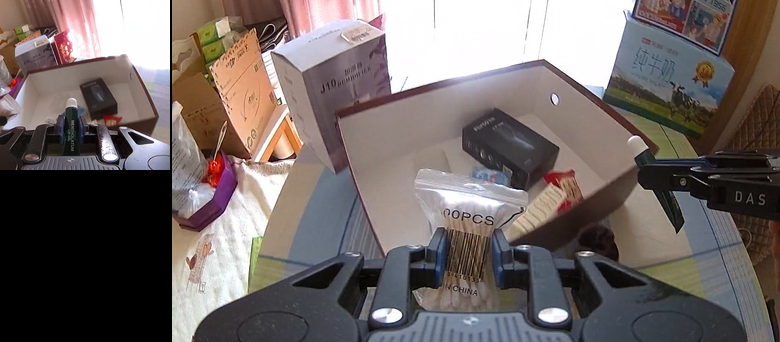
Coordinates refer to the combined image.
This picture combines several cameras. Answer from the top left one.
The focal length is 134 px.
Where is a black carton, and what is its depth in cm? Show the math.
Position in the image: (98, 99)
Opposite edges: (86, 103), (112, 94)
Size in the image = √((112 − 86)² + (103 − 94)²) = 28 px
Actual size ≈ 7.9 cm
Distance = focal length × actual size / size in the image = 134 × 7.9 / 28 = 37.8 cm
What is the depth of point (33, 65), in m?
0.469
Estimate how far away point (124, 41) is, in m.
1.466
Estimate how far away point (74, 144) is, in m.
0.105
